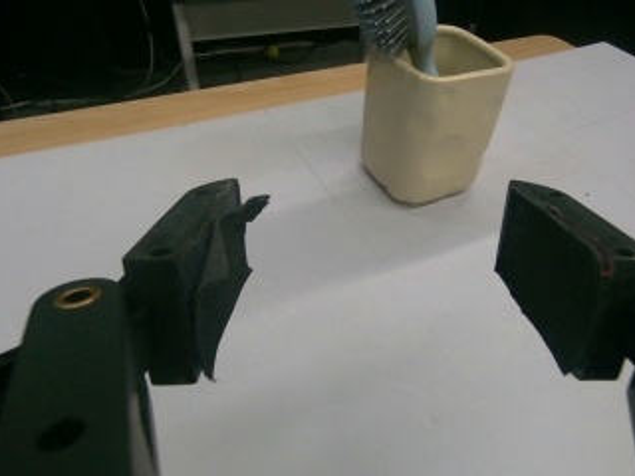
which of the point at (358, 201) and the point at (76, 104) does the camera see from farther away
Tell me briefly.
The farther one is the point at (76, 104).

The point at (376, 363) and the point at (568, 278): which is further from the camera? Tell me briefly.
The point at (376, 363) is deeper.

Could you work out the distance between the point at (290, 357) and the point at (376, 363)? Tell me briefly.
About 4.8 centimeters.

Can you tell how far the point at (290, 357) is from the camera? Tell me briefly.
Around 24.5 centimeters.

Which of the point at (286, 197) and the point at (219, 213) is at the front, depth-wise? Tell me briefly.
The point at (219, 213) is closest.

